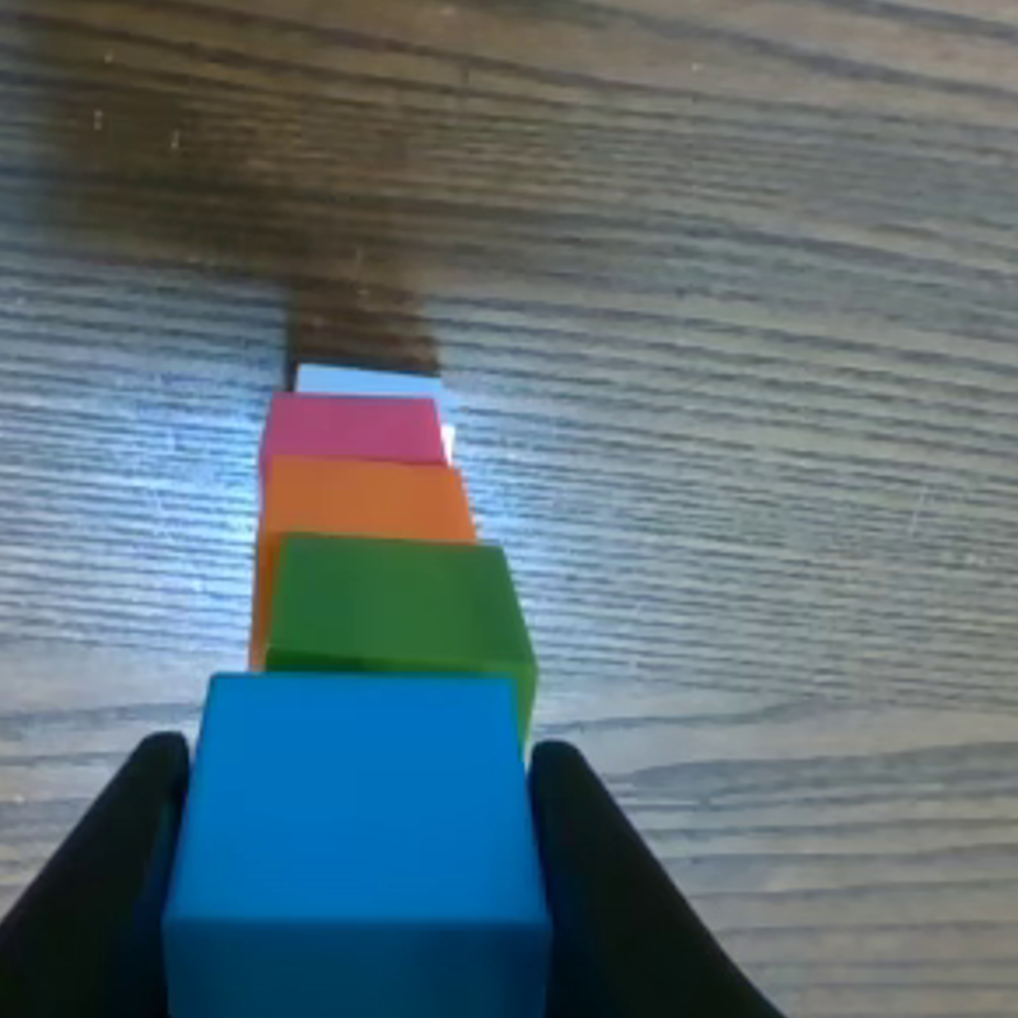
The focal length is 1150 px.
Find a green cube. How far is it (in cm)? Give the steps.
Position in the image: (383, 603)
Opposite edges: (275, 602), (530, 647)
Apparent size = sqrt((530 - 275)^2 + (647 - 602)^2) = 259 px
Real size: about 2.7 cm
Distance from the camera = focal length * real size / apparent size = 1150 * 2.7 / 259 = 12.0 cm
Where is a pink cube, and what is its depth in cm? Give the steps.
Position in the image: (376, 428)
Opposite edges: (263, 430), (438, 427)
Apparent size = sqrt((438 - 263)^2 + (430 - 427)^2) = 175 px
Real size: about 2.6 cm
Distance from the camera = focal length * real size / apparent size = 1150 * 2.6 / 175 = 17.1 cm
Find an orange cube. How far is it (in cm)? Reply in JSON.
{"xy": [330, 495], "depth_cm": 14.3}
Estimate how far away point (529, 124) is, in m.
0.189
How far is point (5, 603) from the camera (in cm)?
21.9
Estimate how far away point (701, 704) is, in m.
0.228
